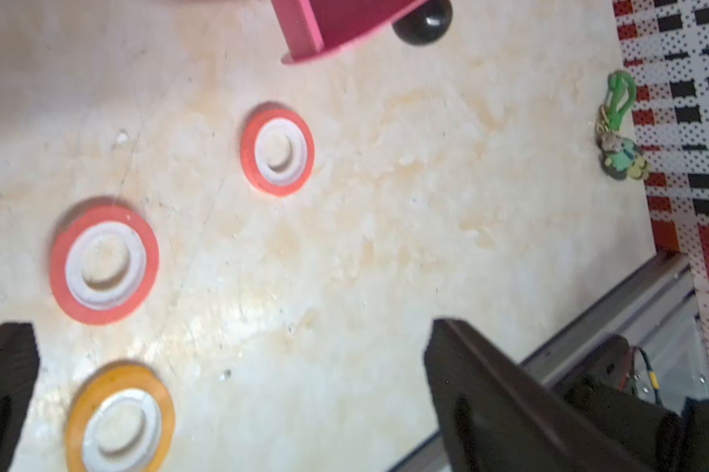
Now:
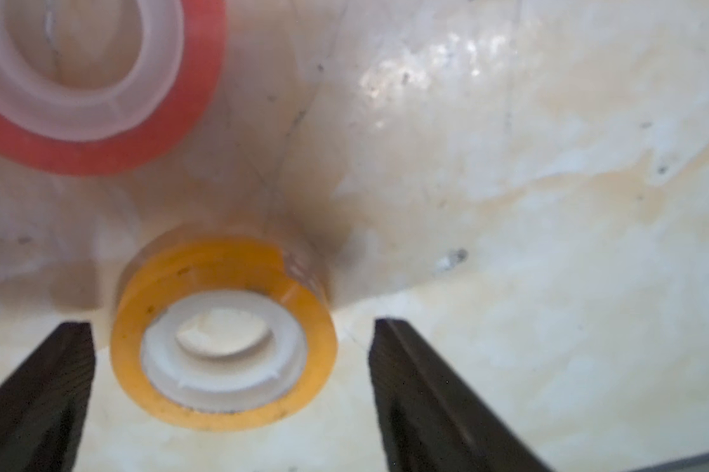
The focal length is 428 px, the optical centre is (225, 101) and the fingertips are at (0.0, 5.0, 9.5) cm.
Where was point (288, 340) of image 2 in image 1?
[150, 425]
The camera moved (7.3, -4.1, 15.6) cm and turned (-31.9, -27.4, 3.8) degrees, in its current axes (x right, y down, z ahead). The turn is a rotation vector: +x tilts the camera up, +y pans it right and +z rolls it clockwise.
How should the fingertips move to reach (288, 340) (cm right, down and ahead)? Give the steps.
Match in image 1: (150, 425)
Lens distortion: small, but non-square pixels can throw off triangulation
Estimated depth ≈ 10.2 cm
Right of the camera ≈ 1.5 cm
Down from the camera ≈ 5.3 cm
From the fingertips = (right, down, depth) - fingertips = (1.5, 5.3, 10.2) - (0.0, 5.0, 9.5) = (1.5, 0.3, 0.7) cm
If I closed now, would that point be between the fingertips? yes
